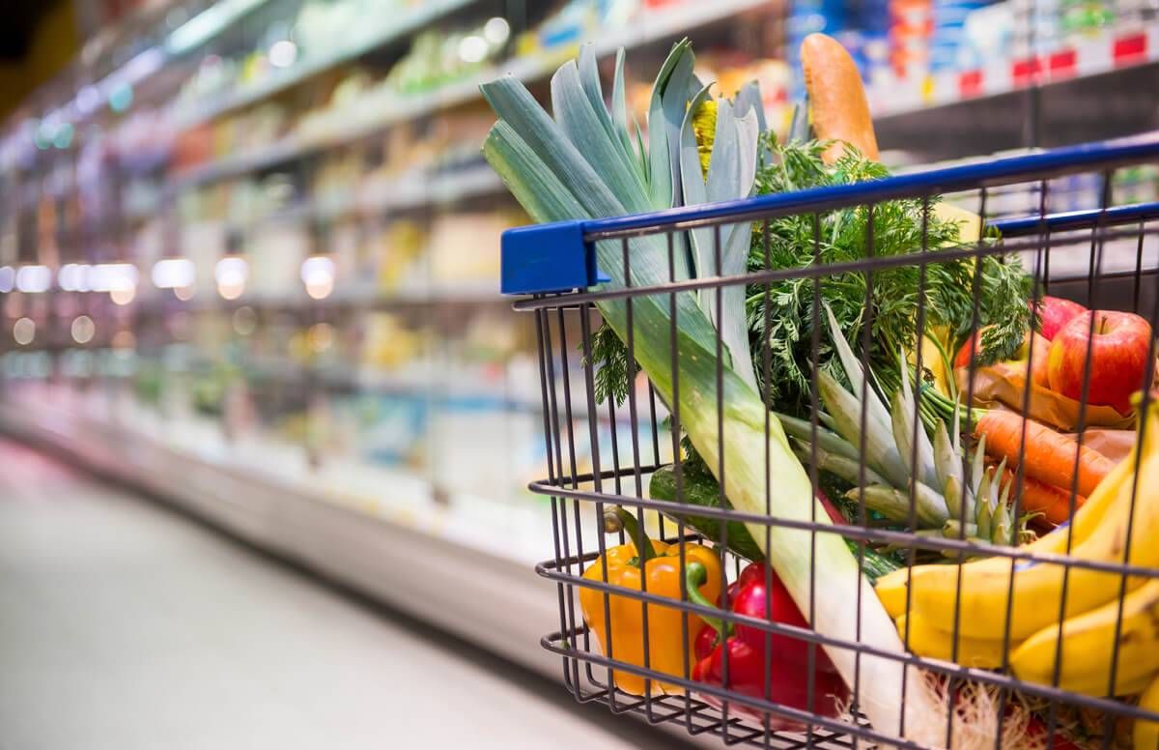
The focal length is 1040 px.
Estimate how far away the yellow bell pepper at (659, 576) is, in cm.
83.1
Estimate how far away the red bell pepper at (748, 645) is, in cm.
75.0
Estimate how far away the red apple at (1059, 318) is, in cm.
89.3
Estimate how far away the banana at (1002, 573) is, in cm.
65.0
